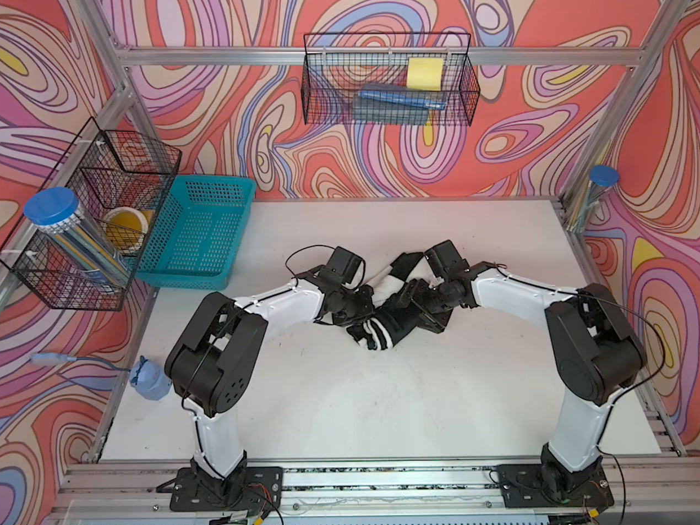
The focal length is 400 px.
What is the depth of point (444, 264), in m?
0.784
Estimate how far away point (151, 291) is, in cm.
108.0
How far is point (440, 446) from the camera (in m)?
0.814
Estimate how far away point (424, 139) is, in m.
1.118
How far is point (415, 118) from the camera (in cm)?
84.7
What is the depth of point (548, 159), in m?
1.165
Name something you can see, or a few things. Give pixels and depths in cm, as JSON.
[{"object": "blue cap tube on frame", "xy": [602, 179], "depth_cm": 103.7}, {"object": "yellow white cup", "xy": [126, 228], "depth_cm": 71.5}, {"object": "blue pen in basket", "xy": [388, 97], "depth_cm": 89.4}, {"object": "teal plastic basket", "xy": [194, 241], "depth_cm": 112.9}, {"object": "blue lid clear jar", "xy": [54, 211], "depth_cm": 57.4}, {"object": "aluminium rail front", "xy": [407, 490], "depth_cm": 76.2}]
